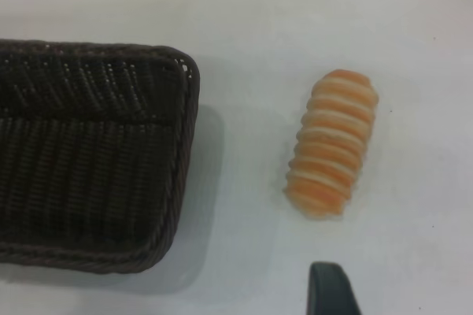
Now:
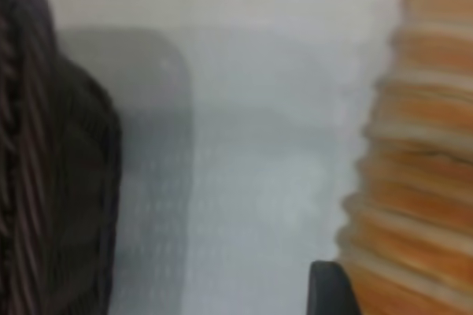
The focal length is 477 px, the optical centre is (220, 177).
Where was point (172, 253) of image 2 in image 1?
[207, 198]
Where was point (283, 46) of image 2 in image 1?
[263, 112]
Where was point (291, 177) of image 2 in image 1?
[266, 164]
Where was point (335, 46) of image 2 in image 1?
[285, 113]
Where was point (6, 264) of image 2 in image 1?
[174, 145]
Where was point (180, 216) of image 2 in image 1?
[212, 182]
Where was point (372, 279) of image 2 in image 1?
[300, 180]
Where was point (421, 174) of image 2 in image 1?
[318, 142]
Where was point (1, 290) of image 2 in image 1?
[172, 153]
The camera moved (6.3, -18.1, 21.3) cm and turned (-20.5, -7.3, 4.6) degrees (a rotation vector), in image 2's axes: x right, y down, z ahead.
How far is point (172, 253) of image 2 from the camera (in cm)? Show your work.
In image 1: (207, 198)
Lens distortion: small
Without the rotation = (207, 198) rotated by (20.5, 7.3, -4.6) degrees = (264, 20)
Shift in y = 20 - 253 = -233 px
Pixels from centre = 20 - 177 = -157 px
Depth = (focal length · move down - pixels from centre · move ahead) / shift = (477 · (-18.1) - (-157) · 21.3) / (-233) = (-8633.7 - (-3344.1)) / (-233) = -5289.6 / (-233) = 22.7 cm
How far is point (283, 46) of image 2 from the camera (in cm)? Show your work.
In image 1: (263, 112)
Lens distortion: small
Without the rotation = (263, 112) rotated by (20.5, 7.3, -4.6) degrees = (322, -90)
Shift in y = -90 - 46 = -136 px
Pixels from centre = -90 - 177 = -267 px
Depth = (focal length · move down - pixels from centre · move ahead) / shift = (477 · (-18.1) - (-267) · 21.3) / (-136) = (-8633.7 - (-5687.1)) / (-136) = -2946.6 / (-136) = 21.7 cm
